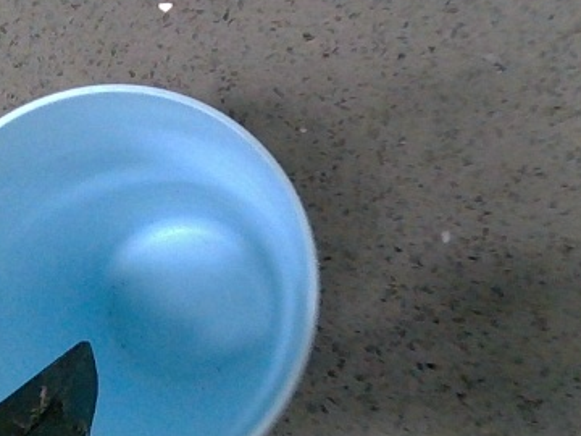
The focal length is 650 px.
The distance between the lens and the spot at column 196, row 62 is 20.9 cm.
Seen from the camera, of the spot at column 76, row 393 and the spot at column 475, row 16 the further one is the spot at column 475, row 16.
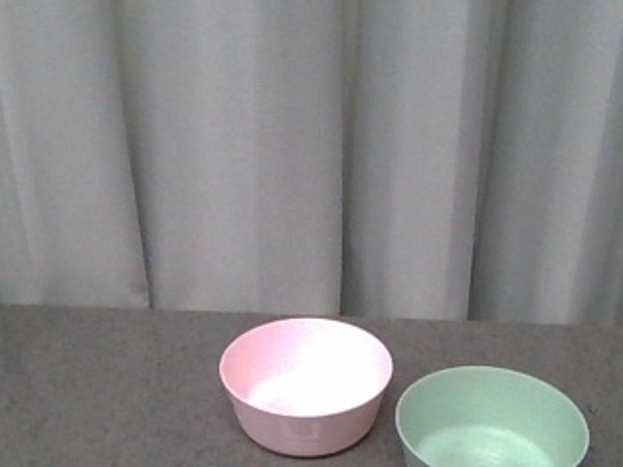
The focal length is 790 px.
The distance between the lens and the spot at column 222, row 347 is 64.8 cm.
Seen from the camera, of the spot at column 78, row 412 and the spot at column 317, row 210 the further one is the spot at column 317, row 210.
